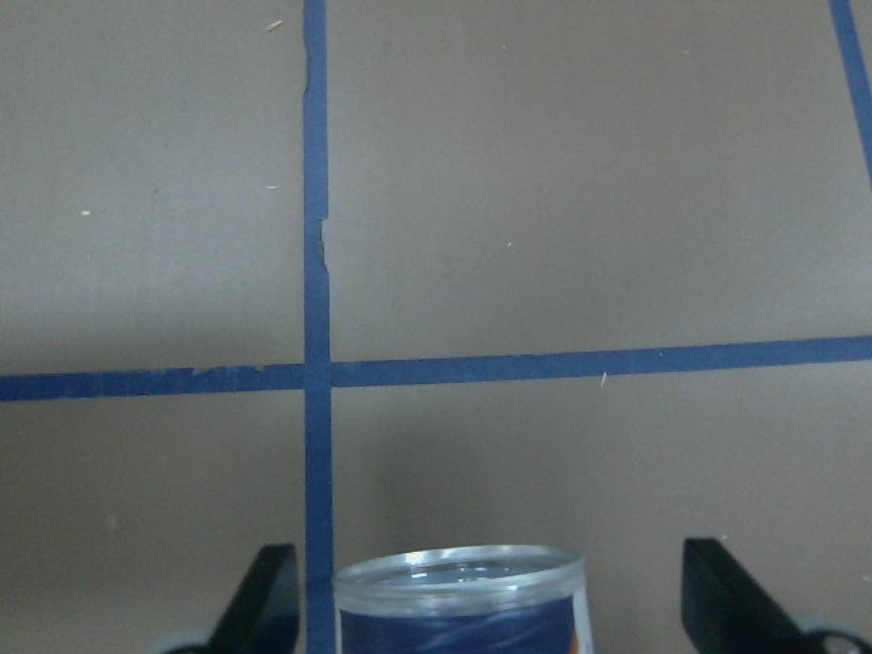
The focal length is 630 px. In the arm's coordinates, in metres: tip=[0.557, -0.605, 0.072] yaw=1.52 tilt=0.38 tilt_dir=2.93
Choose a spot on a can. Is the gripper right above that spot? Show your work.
Can: pixel (485, 598)
Going straight down, the gripper lands at: (463, 542)
Error right in the image ~ -0.001 m
Error up in the image ~ -0.009 m
Image right, in the arm's axes = (cos(yaw), sin(yaw)) = (cos(1.52), sin(1.52)) = (0.051, 0.999)
Image up, in the arm's axes = (-sin(yaw), cos(yaw)) = (-0.999, 0.051)
Move = error right * image right + error up * image up = -0.001 * (0.051, 0.999) + (-0.009) * (-0.999, 0.051) = (0.009, -0.001) m
Target = tip + move = (0.557, -0.605) + (0.009, -0.001) = (0.566, -0.606) m
Distance to move = sqrt(0.009**2 + (-0.001)**2) = 0.009 m
Lined up (within 0.02 m)? 0.009 < 0.02, so yes
